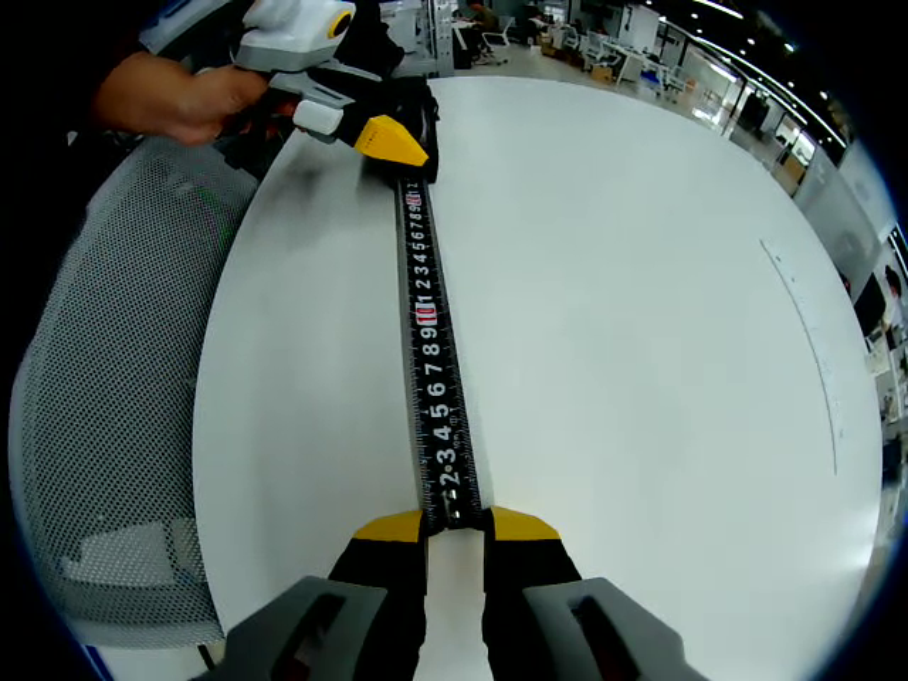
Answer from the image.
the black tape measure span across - 21 millimetres.
